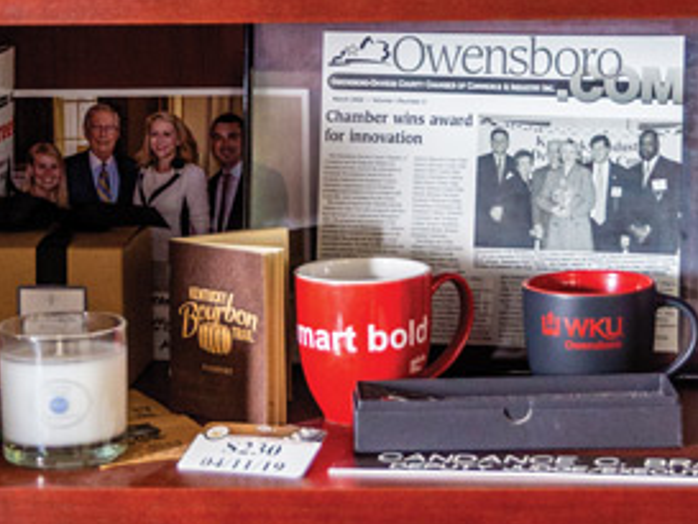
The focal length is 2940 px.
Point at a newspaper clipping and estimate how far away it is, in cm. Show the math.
Location: (504, 154)
Edges: (320, 144), (683, 167)
Size in pixels = √((683 − 320)² + (167 − 144)²) = 364 px
Real size ≈ 23.2 cm
Depth = focal length × real size ÷ size in pixels = 2940 × 23.2 ÷ 364 = 187.4 cm
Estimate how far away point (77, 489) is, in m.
1.716
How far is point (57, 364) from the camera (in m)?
1.744
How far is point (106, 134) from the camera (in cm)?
192.0
